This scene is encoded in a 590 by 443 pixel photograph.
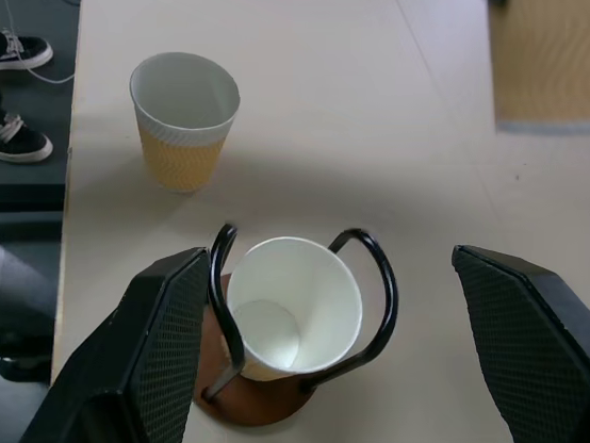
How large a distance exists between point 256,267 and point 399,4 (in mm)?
487

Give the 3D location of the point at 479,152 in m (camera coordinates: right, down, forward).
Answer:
(0.207, -0.077, 0.472)

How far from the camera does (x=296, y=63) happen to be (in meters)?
0.45

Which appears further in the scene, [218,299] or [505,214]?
[505,214]

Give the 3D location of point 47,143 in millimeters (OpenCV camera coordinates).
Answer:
(-665, -211, 1108)

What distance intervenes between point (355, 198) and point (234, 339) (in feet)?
0.76

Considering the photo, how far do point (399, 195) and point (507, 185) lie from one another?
0.464 feet

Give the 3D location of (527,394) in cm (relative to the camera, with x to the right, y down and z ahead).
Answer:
(4.1, 3.0, 7.4)

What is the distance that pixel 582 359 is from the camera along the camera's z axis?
6.3cm

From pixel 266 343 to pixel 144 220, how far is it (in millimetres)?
129

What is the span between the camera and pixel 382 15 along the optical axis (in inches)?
21.64

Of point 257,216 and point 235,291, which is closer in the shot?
point 235,291

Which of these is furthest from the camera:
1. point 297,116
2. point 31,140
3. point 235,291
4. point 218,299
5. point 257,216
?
point 31,140

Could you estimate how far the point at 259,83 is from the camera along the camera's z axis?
0.42 metres

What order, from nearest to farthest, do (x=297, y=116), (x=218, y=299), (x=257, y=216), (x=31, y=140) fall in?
(x=218, y=299), (x=257, y=216), (x=297, y=116), (x=31, y=140)

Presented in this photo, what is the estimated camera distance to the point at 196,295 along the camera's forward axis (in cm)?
9.2

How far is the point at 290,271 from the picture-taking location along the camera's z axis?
26.5 centimetres

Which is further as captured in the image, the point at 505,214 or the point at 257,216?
the point at 505,214

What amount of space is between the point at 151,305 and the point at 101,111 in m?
0.33

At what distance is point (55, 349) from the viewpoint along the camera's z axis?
25.7 centimetres

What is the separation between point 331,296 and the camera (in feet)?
0.83

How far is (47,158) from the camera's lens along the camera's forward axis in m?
1.12

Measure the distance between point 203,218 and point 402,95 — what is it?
0.929ft
